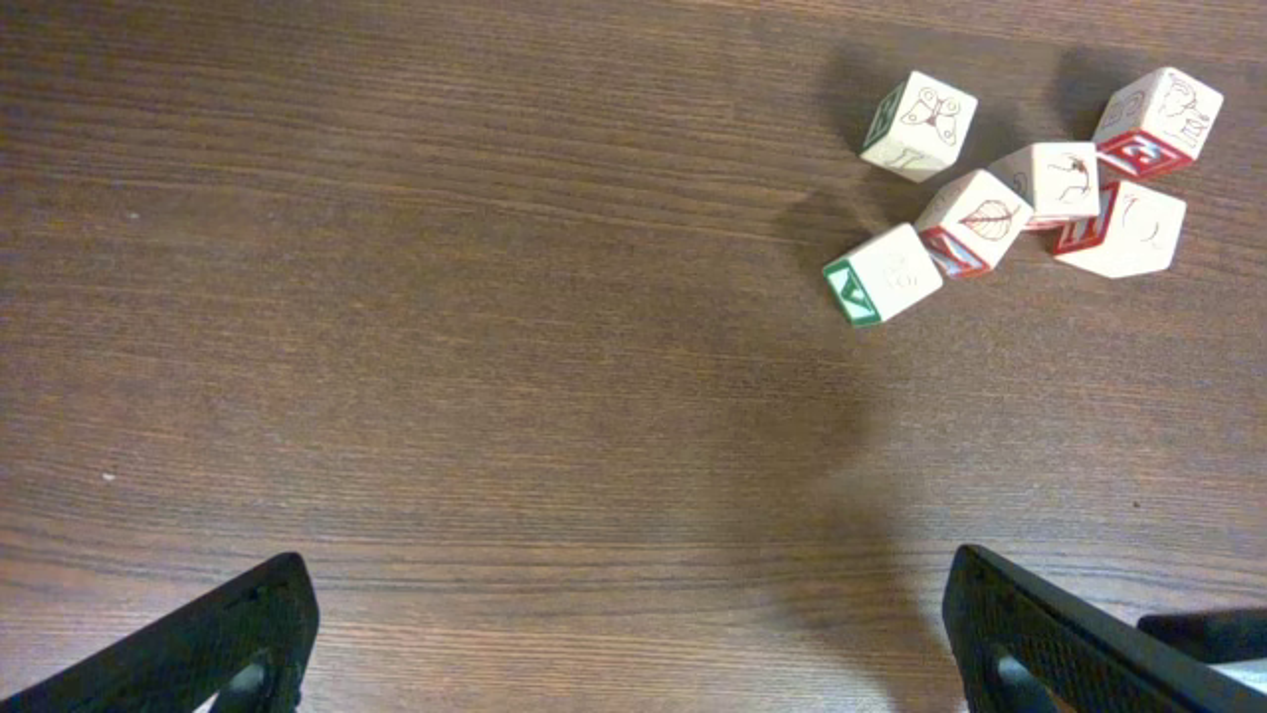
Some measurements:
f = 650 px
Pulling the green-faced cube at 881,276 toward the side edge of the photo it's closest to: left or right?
right

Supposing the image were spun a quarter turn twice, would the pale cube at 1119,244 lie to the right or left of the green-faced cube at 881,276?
left

